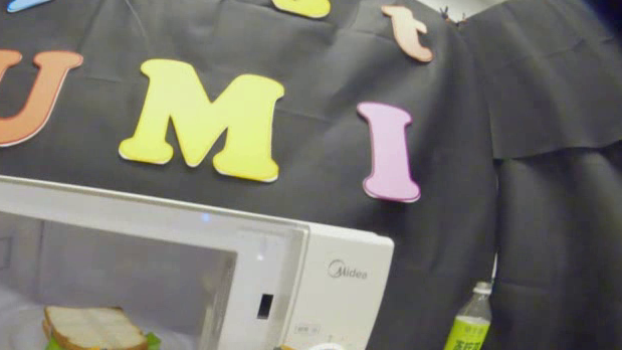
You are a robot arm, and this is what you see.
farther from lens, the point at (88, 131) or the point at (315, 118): the point at (315, 118)
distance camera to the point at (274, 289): 23.0 centimeters
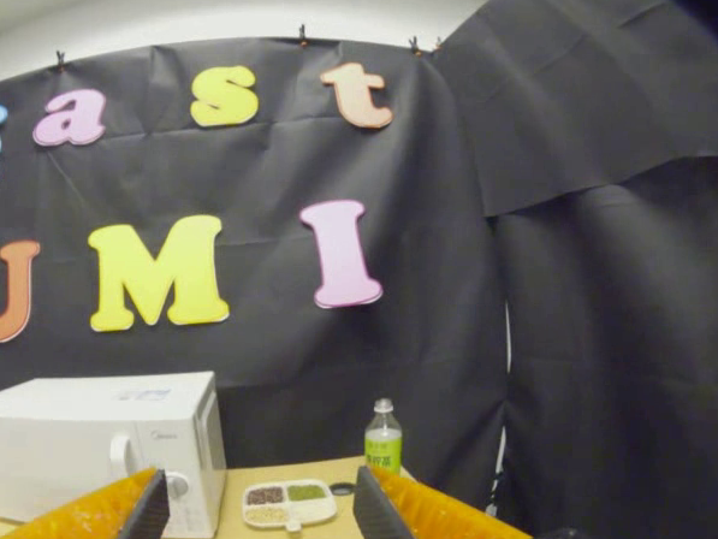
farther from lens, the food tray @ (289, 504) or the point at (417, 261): the point at (417, 261)
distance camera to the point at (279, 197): 96.0 centimeters
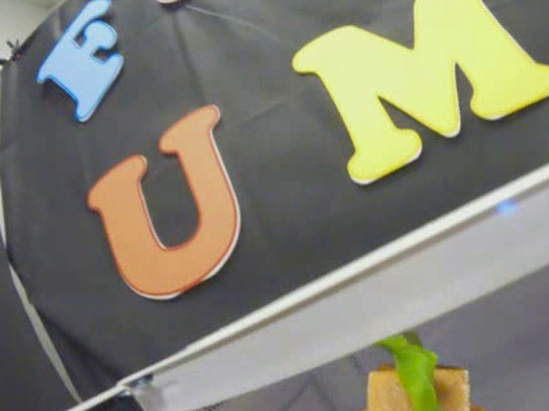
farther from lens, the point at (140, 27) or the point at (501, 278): the point at (140, 27)
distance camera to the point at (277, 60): 67.5 centimeters
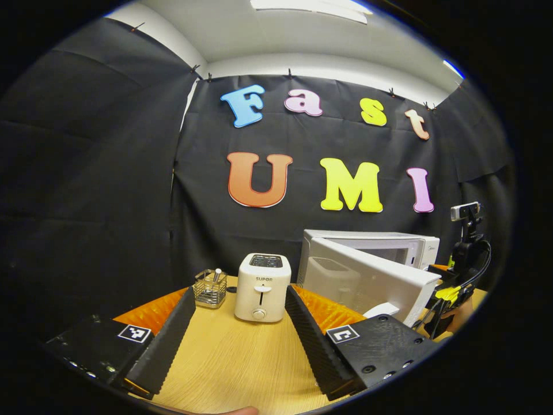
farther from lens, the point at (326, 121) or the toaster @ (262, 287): the point at (326, 121)
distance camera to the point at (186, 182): 79.5 centimeters
